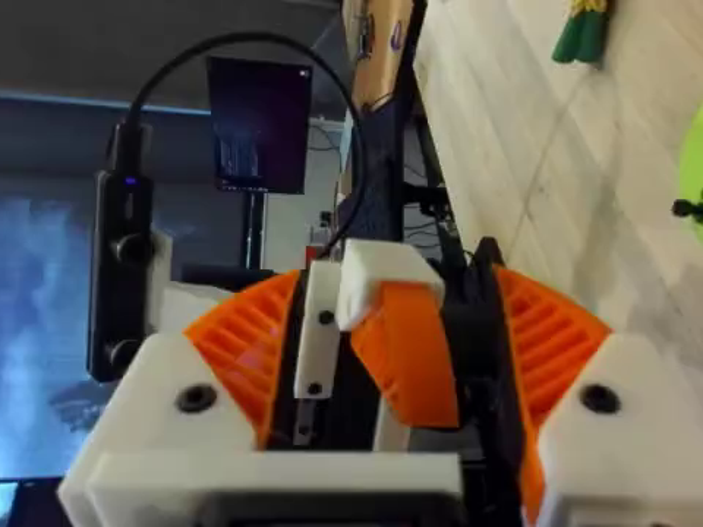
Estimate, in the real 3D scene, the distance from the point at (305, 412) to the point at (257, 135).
~190 centimeters
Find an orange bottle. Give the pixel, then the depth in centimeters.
I can't tell, because I don't see any orange bottle.
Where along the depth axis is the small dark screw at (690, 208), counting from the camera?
~24 centimeters
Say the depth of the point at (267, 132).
~206 centimeters
